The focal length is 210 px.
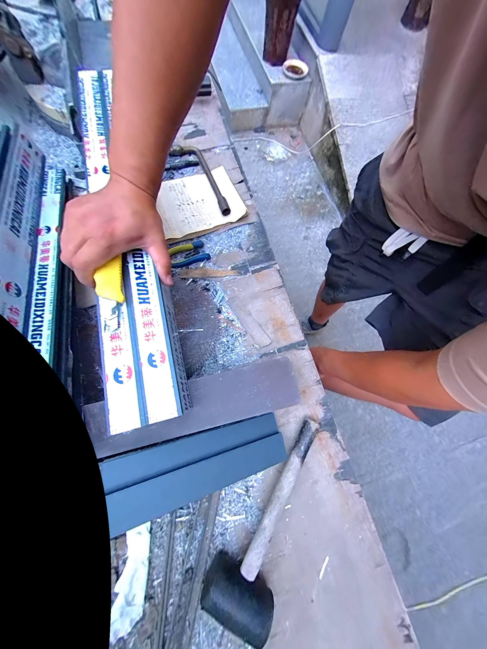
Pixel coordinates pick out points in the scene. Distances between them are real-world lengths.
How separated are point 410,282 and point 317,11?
2087 mm

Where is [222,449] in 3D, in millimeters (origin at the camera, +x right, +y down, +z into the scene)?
(-33, 194, 322)

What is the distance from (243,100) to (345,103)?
29.08 inches

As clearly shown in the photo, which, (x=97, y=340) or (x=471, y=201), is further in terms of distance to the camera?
(x=97, y=340)

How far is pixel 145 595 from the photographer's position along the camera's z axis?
329mm

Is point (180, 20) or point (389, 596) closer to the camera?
point (180, 20)

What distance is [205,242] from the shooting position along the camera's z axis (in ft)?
1.71

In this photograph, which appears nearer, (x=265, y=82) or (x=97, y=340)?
(x=97, y=340)

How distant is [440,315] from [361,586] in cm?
48.5

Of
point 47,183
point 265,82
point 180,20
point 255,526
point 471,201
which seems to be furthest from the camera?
point 265,82

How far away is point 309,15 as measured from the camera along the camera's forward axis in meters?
1.32

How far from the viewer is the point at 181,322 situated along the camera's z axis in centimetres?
46.1

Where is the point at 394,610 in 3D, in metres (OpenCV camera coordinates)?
(0.238, 0.451, 0.326)

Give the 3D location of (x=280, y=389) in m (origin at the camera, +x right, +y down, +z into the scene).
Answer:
(0.061, 0.109, 0.346)

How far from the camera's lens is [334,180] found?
145.5cm

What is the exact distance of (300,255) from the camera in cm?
134.3

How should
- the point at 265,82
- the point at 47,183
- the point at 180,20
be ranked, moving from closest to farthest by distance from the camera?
the point at 180,20
the point at 47,183
the point at 265,82

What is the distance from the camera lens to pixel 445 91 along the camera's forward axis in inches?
8.23

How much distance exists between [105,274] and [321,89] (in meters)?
2.06

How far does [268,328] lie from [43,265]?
1.400 ft

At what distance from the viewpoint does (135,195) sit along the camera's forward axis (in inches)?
11.10

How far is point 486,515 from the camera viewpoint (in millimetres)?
992

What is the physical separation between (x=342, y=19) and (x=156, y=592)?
8.997 ft
